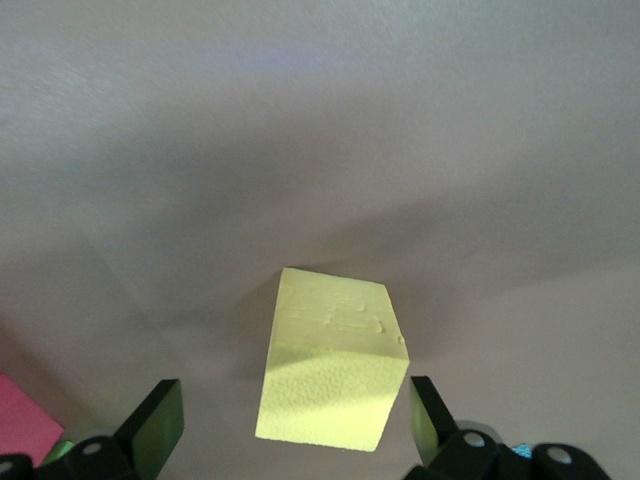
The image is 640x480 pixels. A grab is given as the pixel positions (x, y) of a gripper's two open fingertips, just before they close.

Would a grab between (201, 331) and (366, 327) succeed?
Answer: No

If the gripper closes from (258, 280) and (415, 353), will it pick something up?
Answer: Yes

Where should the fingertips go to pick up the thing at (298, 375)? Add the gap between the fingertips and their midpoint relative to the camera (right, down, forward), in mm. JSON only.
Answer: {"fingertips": [[256, 289], [405, 370]], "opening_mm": 89, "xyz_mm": [7, 45, 191]}

